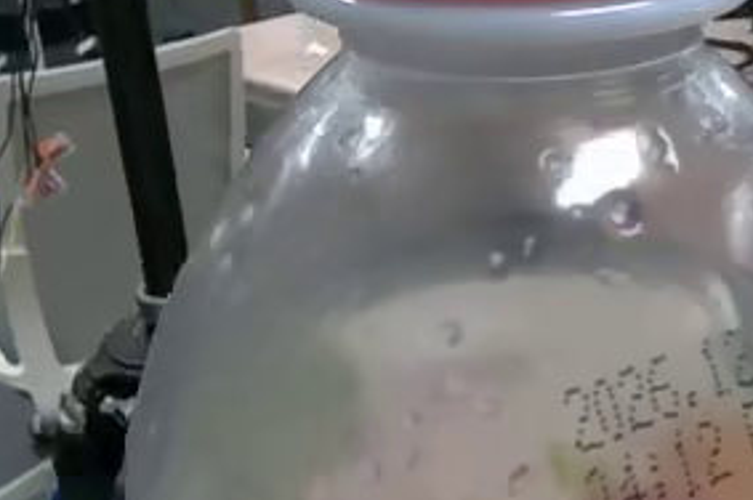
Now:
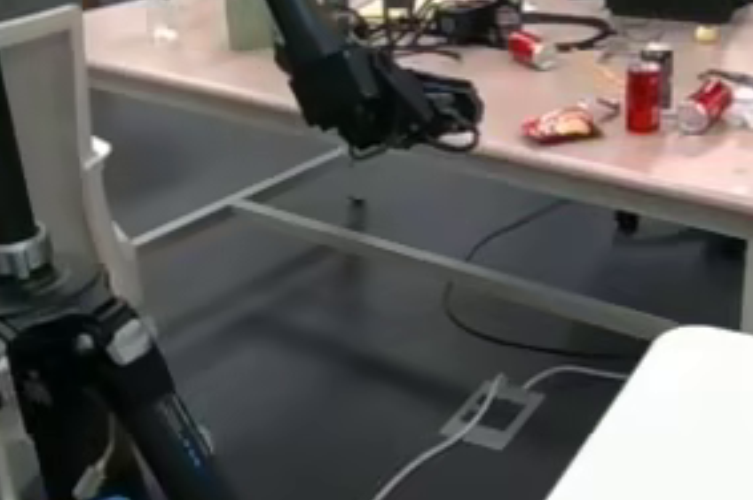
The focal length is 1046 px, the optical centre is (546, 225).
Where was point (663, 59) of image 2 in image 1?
out of view
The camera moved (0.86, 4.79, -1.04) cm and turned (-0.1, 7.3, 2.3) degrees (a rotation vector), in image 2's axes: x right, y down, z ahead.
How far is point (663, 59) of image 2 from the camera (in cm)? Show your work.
Same point in image 1: out of view, so can't triangulate
Depth ≈ 163.1 cm
